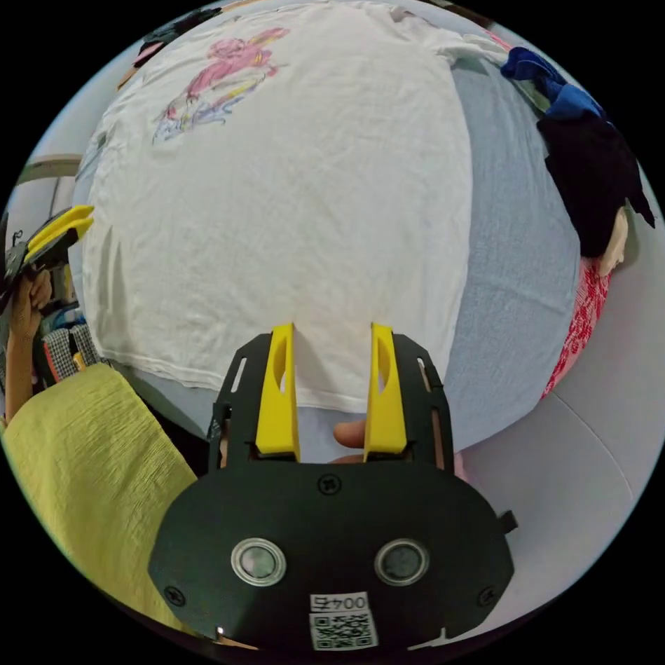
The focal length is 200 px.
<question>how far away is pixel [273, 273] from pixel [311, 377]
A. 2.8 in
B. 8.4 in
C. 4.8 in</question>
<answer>B. 8.4 in</answer>
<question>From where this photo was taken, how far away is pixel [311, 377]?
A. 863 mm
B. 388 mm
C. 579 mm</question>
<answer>B. 388 mm</answer>
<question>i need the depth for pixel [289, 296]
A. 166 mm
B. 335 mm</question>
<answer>B. 335 mm</answer>
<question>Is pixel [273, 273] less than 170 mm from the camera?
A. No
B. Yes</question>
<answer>A. No</answer>
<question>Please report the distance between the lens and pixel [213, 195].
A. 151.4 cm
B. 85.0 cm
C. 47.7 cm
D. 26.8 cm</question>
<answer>D. 26.8 cm</answer>
